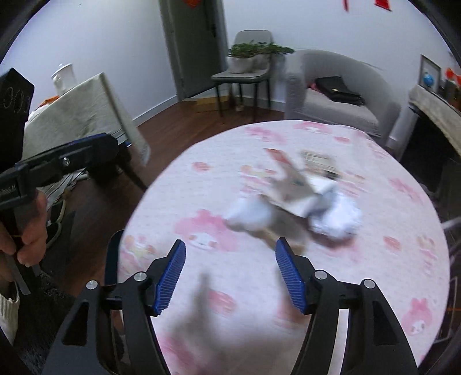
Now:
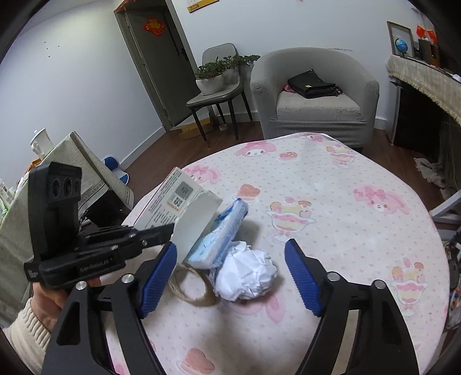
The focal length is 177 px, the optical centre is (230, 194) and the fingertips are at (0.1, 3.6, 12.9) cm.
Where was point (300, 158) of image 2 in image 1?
[350, 144]
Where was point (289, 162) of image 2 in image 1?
[342, 144]
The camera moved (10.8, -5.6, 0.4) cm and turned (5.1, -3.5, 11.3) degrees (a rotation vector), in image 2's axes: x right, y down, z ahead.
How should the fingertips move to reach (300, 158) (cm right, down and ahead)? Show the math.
In image 1: (350, 144)
Lens distortion: too large to triangulate
Depth ≈ 24.6 cm
Right of the camera ≈ 10.4 cm
Down from the camera ≈ -5.4 cm
From the fingertips = (right, down, depth) - fingertips = (10.4, -5.4, 24.6) - (0.1, 3.6, 12.9) = (10.3, -9.0, 11.7) cm
If I closed now, would that point be between the fingertips? no
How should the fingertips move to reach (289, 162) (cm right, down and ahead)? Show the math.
In image 1: (342, 144)
Lens distortion: too large to triangulate
Depth ≈ 24.9 cm
Right of the camera ≈ 8.7 cm
Down from the camera ≈ -4.8 cm
From the fingertips = (right, down, depth) - fingertips = (8.7, -4.8, 24.9) - (0.1, 3.6, 12.9) = (8.6, -8.4, 12.0) cm
If I closed now, would that point be between the fingertips? no
